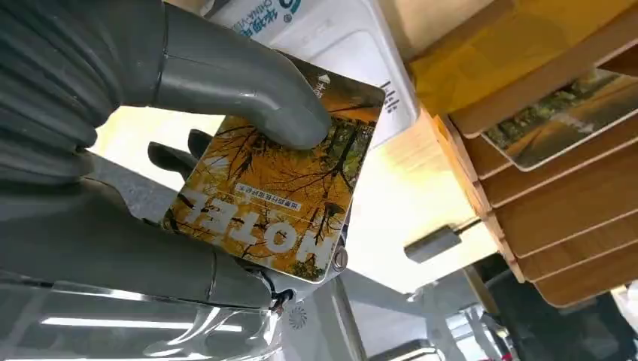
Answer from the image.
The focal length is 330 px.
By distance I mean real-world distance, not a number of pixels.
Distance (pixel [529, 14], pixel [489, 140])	78 mm
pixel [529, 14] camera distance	178 mm
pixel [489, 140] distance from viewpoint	166 mm
